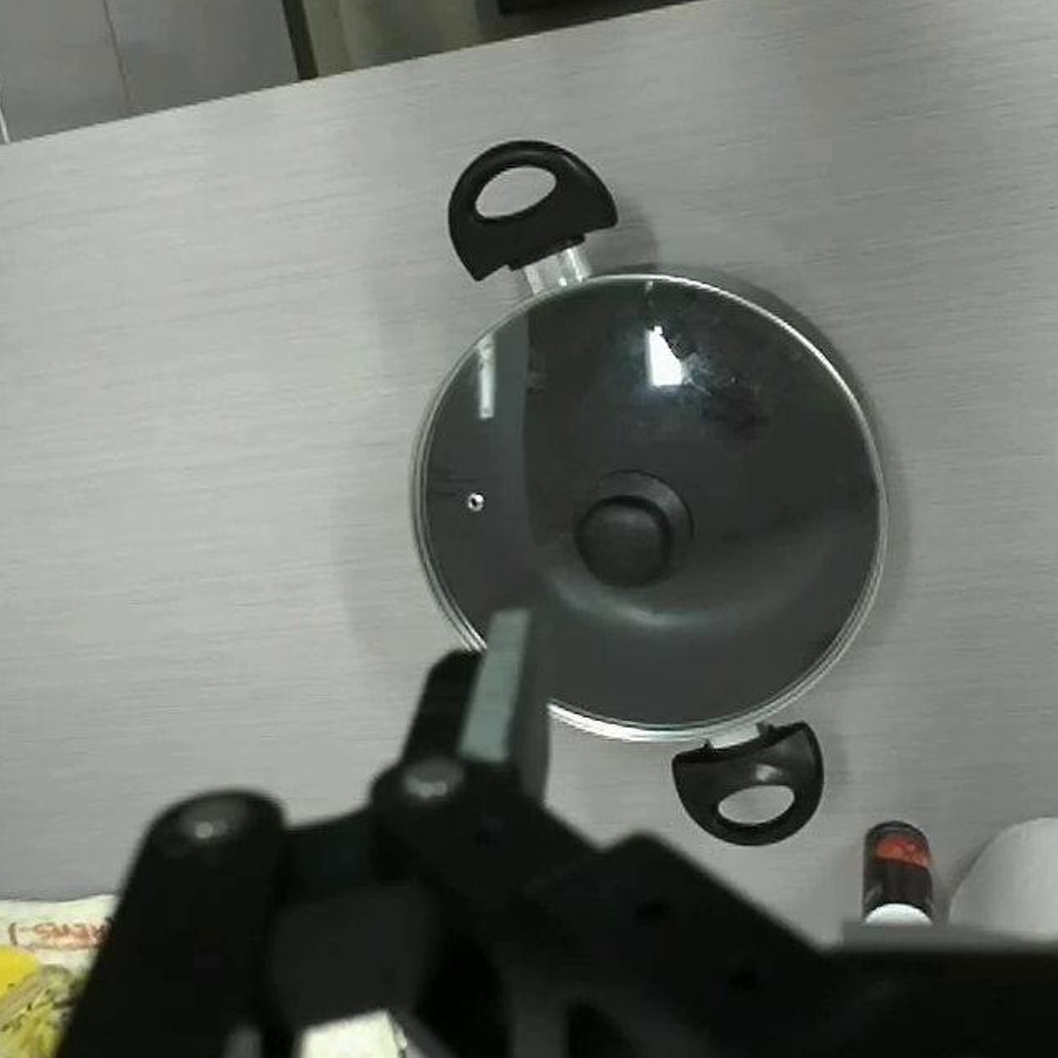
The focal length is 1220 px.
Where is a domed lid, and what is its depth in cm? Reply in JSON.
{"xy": [673, 432], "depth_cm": 62.1}
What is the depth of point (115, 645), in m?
0.857
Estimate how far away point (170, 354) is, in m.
0.780
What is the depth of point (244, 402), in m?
0.779
